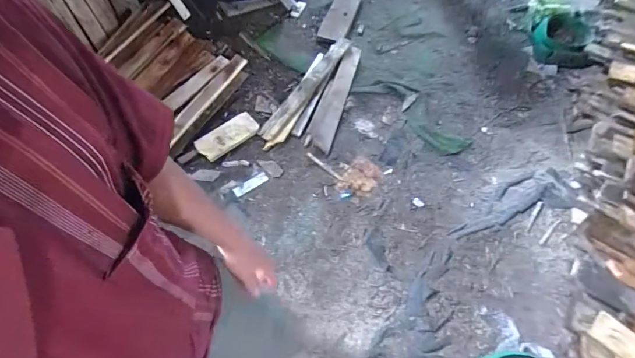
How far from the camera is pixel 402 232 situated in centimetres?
148.3

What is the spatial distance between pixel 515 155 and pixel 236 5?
1695 mm

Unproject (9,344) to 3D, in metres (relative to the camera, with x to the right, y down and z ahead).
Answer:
(-0.154, 0.083, 0.178)

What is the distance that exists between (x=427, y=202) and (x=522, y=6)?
5.216 ft

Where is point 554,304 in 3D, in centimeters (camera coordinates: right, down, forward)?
(87.2, 46.0, 131.0)

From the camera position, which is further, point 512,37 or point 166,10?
point 512,37

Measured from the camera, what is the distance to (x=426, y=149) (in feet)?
5.623

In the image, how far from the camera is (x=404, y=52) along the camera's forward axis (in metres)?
2.051

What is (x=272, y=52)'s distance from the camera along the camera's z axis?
1974mm

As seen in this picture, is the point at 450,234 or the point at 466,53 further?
the point at 466,53

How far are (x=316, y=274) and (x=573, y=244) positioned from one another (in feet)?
3.267

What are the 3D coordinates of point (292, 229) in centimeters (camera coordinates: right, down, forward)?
(-10.3, 20.9, 147.8)

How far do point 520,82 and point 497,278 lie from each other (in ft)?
3.843

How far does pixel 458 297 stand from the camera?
1.346m

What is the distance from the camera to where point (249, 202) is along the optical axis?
60.71 inches

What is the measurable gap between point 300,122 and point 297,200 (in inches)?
16.58

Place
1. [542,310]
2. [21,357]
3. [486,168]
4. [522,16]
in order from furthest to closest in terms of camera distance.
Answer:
[522,16] → [486,168] → [542,310] → [21,357]

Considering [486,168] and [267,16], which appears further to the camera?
[267,16]

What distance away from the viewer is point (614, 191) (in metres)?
1.305

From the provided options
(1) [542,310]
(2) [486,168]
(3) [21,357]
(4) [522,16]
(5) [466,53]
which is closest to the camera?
(3) [21,357]

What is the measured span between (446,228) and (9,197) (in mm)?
1507

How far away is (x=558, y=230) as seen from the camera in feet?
4.727

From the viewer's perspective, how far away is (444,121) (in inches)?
69.81
